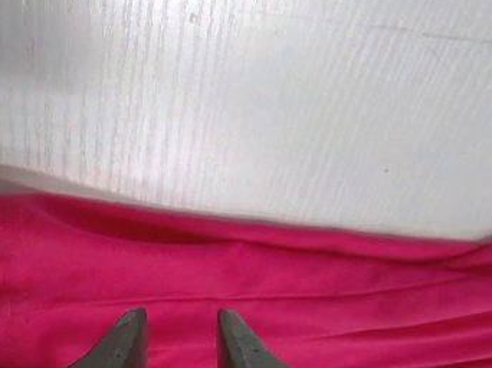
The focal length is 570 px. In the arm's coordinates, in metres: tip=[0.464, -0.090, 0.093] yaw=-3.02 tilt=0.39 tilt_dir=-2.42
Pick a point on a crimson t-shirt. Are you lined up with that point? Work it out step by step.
Crimson t-shirt: at (327, 295)
Where the gripper would land: (105, 184)
Offset right in the image ≈ 0.094 m
Offset up in the image ≈ -0.068 m
Image right, in the arm's axes = (cos(yaw), sin(yaw)) = (cos(-3.02), sin(-3.02)) = (-0.993, -0.121)
Image up, in the arm's axes = (-sin(yaw), cos(yaw)) = (0.121, -0.993)
Move = offset right * image right + offset up * image up = 0.094 * (-0.993, -0.121) + (-0.068) * (0.121, -0.993) = (-0.102, 0.056) m
New position = tip + move = (0.464, -0.090) + (-0.102, 0.056) = (0.362, -0.034) m
Distance to move = sqrt((-0.102)^2 + 0.056^2) = 0.116 m
Lined up (within 0.02 m)? 0.116 >= 0.02, so no
